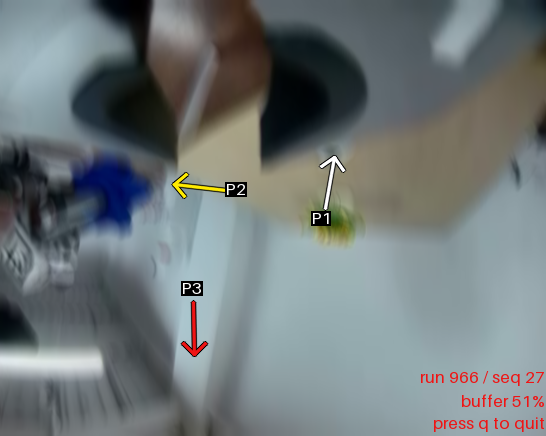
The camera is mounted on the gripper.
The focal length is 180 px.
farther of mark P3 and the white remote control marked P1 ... mark P3
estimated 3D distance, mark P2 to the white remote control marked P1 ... 1.635 m
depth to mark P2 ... 1.650 m
